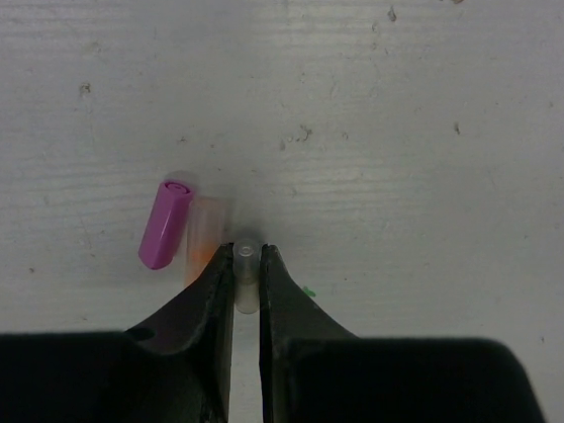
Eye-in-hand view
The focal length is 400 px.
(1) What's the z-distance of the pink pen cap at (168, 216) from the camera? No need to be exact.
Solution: 14 cm.
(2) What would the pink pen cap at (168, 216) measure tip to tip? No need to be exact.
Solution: 3 cm.
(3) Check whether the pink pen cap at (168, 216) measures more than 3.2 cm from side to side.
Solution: No.
